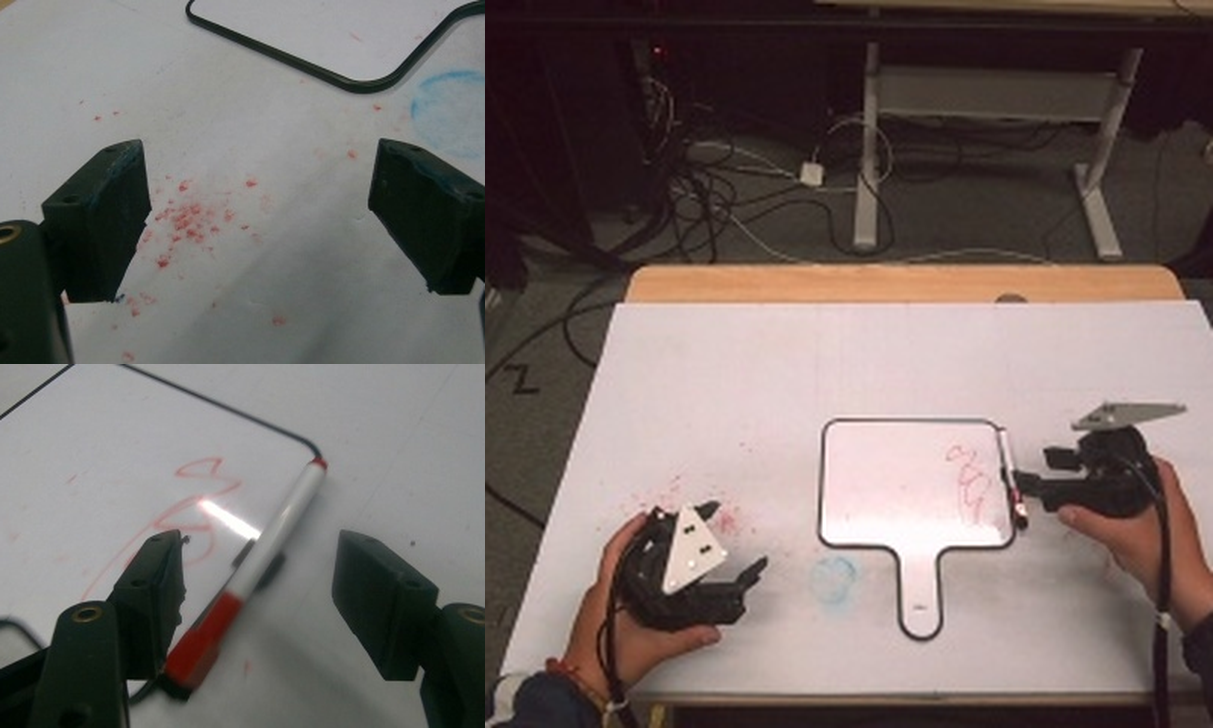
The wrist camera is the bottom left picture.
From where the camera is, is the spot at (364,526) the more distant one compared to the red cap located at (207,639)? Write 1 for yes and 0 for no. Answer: 1
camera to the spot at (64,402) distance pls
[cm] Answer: Close to 21.8 cm.
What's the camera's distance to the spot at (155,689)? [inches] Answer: That's 5.1 in.
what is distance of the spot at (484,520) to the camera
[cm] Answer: 15.2 cm.
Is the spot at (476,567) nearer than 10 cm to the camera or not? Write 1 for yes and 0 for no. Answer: 0
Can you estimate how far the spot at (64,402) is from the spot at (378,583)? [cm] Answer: My estimate is 23.1 cm.
